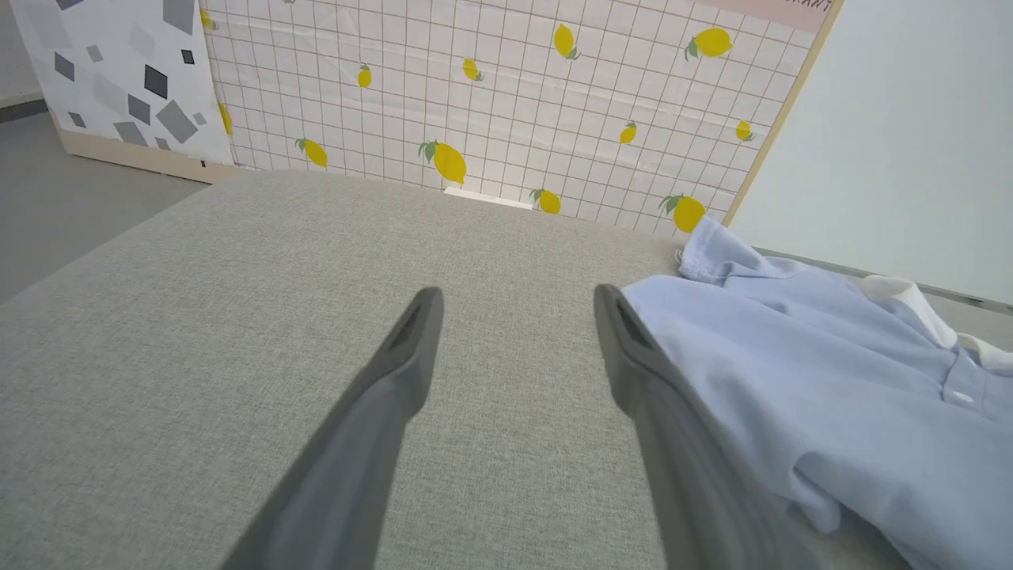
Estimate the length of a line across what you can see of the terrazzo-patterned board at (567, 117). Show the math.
True span ≈ 126.5 cm
Edges: (231, 117), (776, 117)
Span in pixels = 776 - 231 = 545 px
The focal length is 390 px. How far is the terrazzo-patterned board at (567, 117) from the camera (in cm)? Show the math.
Depth = focal length * true span / span in pixels = 390 * 126.5 / 545 = 90.5 cm
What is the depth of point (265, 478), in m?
0.168
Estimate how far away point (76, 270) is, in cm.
26.9
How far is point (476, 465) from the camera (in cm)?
18.6
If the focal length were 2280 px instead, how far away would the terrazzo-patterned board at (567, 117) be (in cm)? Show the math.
Depth = focal length * true span / span in pixels = 2280 * 126.5 / 545 = 529.2 cm
